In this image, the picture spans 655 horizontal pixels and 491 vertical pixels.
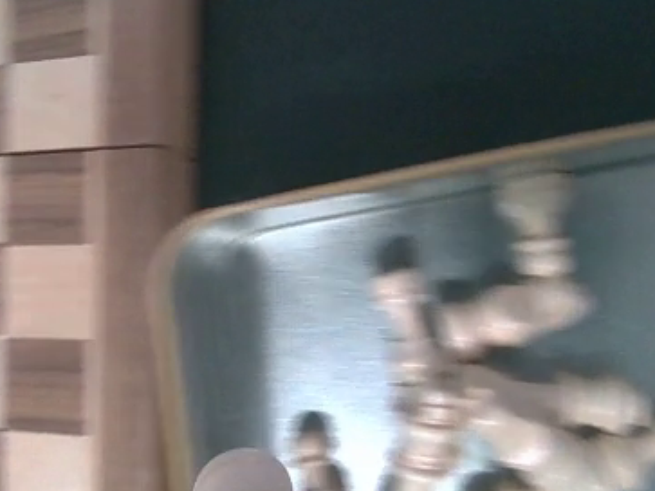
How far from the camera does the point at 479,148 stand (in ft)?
0.720

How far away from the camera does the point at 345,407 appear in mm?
216

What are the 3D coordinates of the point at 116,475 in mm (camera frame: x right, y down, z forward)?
(-63, 69, 202)

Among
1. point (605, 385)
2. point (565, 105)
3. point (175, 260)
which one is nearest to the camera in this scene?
point (175, 260)

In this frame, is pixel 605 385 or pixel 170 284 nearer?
pixel 170 284

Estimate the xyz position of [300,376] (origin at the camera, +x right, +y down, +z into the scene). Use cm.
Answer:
(-0.9, 4.1, 21.8)

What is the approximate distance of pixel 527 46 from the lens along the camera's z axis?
22.0 centimetres

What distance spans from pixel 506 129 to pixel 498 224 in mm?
29

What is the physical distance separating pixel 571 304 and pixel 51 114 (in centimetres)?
16.1

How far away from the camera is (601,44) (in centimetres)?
21.7

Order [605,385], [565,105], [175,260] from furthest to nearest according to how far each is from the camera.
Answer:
[565,105] → [605,385] → [175,260]

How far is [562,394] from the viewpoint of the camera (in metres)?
0.195

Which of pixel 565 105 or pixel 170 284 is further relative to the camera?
pixel 565 105

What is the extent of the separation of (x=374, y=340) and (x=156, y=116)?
0.094m

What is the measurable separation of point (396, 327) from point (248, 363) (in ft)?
0.162

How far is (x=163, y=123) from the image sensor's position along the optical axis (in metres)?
0.210

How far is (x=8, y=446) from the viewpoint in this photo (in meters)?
0.208

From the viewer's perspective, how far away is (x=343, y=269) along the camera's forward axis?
0.717 feet

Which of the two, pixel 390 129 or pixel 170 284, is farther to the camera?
pixel 390 129

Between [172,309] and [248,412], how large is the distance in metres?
0.060

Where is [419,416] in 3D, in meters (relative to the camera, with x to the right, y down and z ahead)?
(0.023, 0.044, 0.185)

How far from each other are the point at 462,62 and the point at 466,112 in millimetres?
15

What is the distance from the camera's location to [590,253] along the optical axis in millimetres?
209
